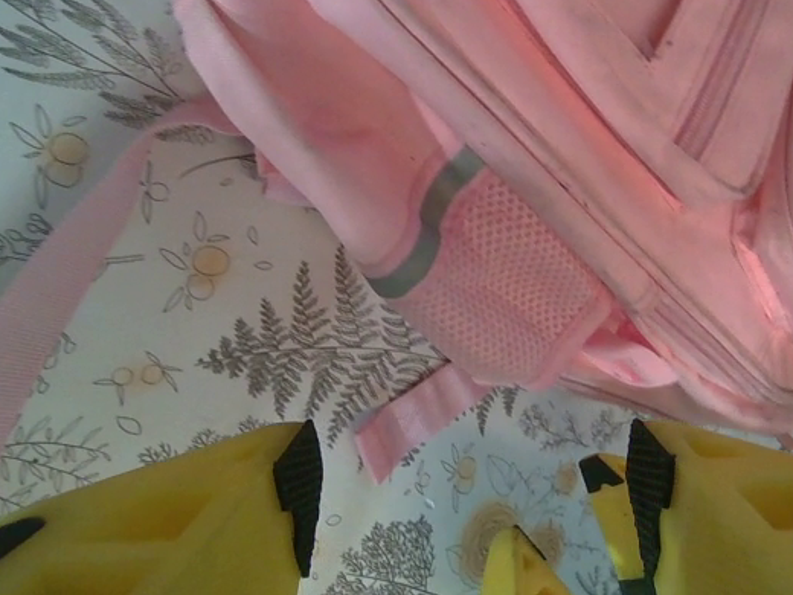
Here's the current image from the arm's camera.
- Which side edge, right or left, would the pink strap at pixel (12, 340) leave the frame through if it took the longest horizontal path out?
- Right
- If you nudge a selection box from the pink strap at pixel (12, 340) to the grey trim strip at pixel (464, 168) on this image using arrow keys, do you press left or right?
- Right
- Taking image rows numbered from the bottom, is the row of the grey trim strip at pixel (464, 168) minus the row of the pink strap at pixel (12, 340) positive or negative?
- Positive
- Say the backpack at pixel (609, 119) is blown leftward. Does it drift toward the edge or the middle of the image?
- The middle
